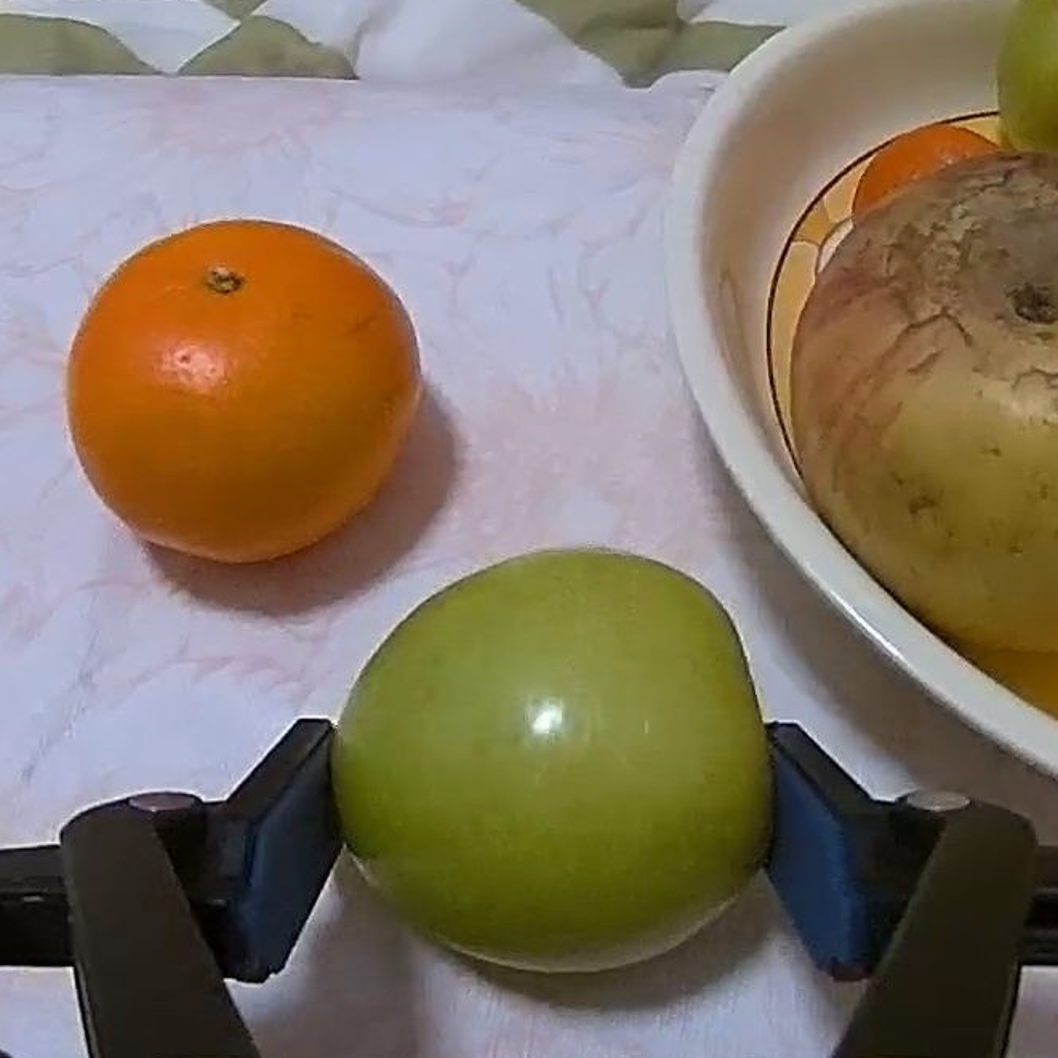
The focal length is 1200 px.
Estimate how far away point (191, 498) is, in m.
0.176
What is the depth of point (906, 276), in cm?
15.0
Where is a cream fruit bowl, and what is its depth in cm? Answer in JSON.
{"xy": [730, 373], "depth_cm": 17.4}
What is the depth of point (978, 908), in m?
0.078
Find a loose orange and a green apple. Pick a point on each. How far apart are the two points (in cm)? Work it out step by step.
Loose orange: pixel (245, 381), depth ≈ 17.2 cm
Green apple: pixel (549, 749), depth ≈ 11.6 cm
Gap across the image ≈ 6.0 cm
Depth gap = 17.2 - 11.6 = 5.6 cm
Straight-line distance = sqrt(gap across the image^2 + depth gap^2) = sqrt(6.0^2 + 5.6^2) = 8.2 cm
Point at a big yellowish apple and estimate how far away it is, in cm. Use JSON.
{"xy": [1029, 416], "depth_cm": 13.5}
